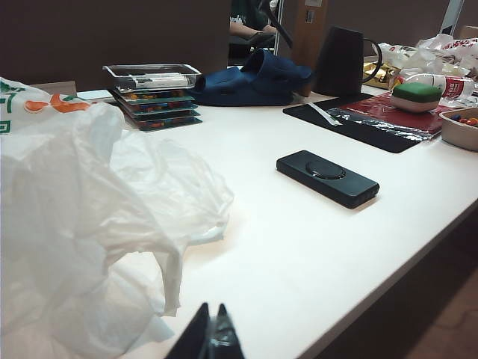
<question>Do I correct left or right to get aligned with the power bank seen at 327,177?</question>
<answer>I'm going with right.</answer>
<question>Is the bag seen at 82,224 left or right of the robot hand?</question>
<answer>Looks like left.</answer>
<question>tcp to the power bank seen at 327,177 along the approach axis, how far</question>
<answer>Around 0.353 m forward.</answer>
<question>From the camera, how far is the bag seen at 82,224?</question>
<answer>Estimated at 0.202 m.</answer>
